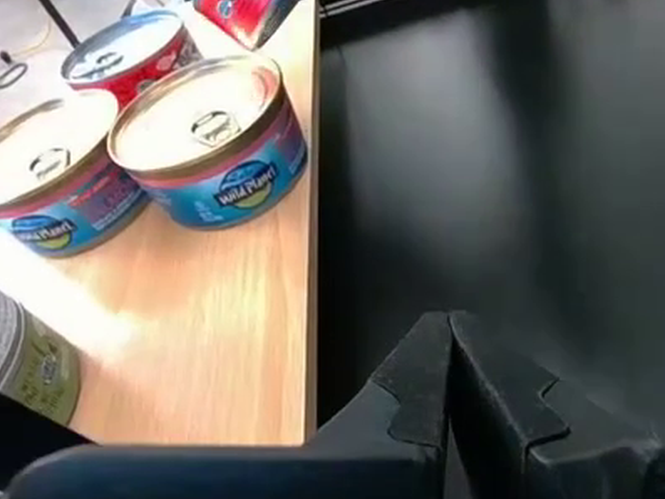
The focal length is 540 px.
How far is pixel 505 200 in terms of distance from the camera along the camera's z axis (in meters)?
0.27

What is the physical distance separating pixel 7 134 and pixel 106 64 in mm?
73

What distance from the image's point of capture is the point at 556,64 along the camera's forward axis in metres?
0.33

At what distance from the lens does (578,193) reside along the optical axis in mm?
255

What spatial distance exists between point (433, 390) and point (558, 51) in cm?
33.0

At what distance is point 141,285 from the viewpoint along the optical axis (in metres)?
0.25

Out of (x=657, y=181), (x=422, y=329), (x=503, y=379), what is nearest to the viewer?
(x=503, y=379)

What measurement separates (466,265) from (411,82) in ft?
0.55

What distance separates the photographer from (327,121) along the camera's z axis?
370 mm

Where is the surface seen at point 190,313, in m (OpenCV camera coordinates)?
(-0.057, 0.026, 0.232)

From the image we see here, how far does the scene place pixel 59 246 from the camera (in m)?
0.28

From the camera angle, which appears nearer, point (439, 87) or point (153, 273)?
point (153, 273)

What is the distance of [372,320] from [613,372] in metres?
0.11

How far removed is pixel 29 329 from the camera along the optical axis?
21.0 centimetres

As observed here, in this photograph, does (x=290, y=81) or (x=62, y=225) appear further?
(x=290, y=81)

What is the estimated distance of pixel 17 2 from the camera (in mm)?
3921

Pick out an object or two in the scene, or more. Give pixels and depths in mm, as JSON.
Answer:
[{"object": "shelf", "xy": [233, 324], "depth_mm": 220}]

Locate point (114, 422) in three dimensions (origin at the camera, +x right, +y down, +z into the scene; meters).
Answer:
(-0.078, 0.063, 0.208)
